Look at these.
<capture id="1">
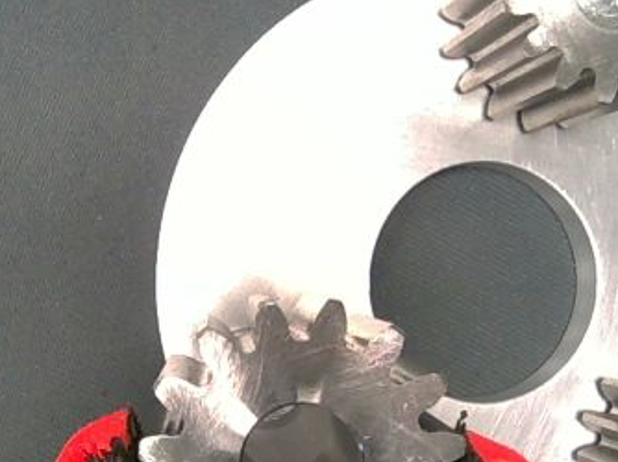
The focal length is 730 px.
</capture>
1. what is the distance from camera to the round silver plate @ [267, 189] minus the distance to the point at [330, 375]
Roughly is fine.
0.06 m
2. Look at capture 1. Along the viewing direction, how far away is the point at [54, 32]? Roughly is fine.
0.15 m
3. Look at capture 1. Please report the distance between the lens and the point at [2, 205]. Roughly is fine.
0.14 m
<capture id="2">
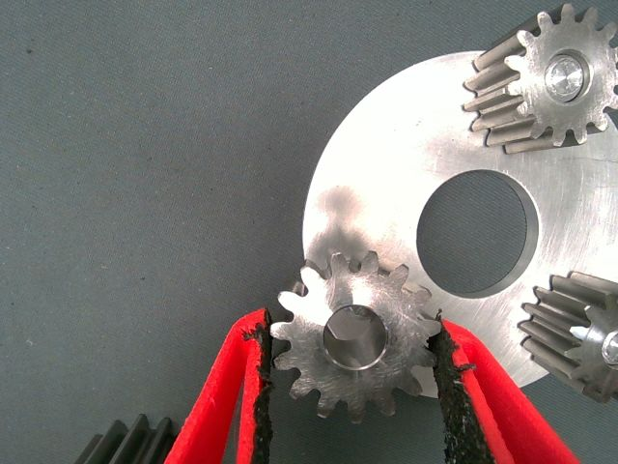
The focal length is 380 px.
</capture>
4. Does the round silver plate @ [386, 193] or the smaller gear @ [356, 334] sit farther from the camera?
the round silver plate
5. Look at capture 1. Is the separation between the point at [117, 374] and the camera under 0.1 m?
no
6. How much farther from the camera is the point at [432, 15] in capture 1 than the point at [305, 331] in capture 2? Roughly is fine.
0.07 m
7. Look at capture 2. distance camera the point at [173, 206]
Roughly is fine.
0.14 m
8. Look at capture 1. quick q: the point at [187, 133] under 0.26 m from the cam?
yes
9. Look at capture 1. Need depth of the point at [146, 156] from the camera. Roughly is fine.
0.15 m
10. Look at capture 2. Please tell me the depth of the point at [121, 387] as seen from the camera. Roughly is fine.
0.15 m
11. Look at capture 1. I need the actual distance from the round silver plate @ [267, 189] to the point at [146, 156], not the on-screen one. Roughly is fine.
0.03 m
